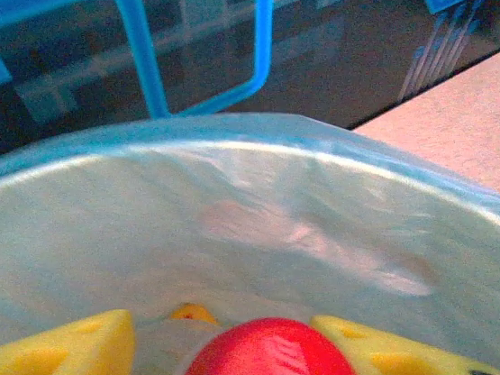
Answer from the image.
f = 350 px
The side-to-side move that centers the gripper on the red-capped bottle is 0.9 centimetres right.
